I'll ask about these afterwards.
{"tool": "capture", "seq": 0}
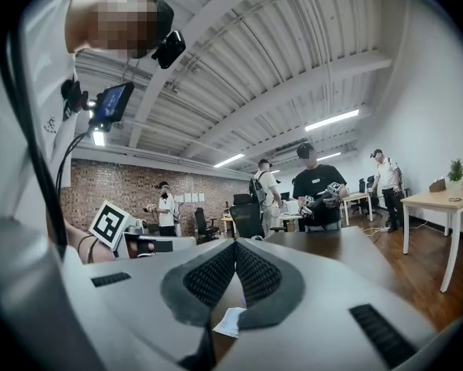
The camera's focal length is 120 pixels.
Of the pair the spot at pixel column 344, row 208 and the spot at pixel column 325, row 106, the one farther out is the spot at pixel column 344, row 208.
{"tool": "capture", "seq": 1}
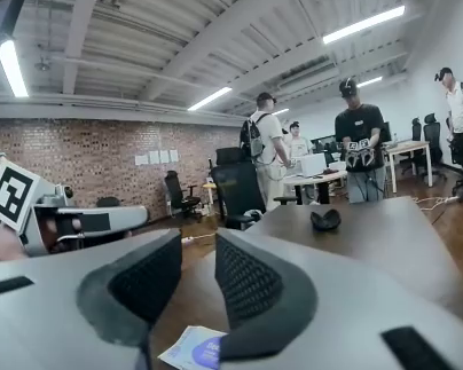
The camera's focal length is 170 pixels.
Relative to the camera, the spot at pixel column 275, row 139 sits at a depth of 1.78 m.
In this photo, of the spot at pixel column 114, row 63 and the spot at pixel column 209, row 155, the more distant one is the spot at pixel column 209, row 155.
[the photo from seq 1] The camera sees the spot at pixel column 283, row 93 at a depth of 3.94 m.
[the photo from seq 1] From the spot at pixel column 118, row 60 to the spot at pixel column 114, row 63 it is 0.11 m.
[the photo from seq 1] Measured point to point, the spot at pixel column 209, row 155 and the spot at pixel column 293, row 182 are 3.43 m apart.
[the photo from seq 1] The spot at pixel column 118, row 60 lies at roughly 1.87 m from the camera.
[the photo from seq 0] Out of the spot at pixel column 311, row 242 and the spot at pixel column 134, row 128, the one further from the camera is the spot at pixel column 134, row 128.
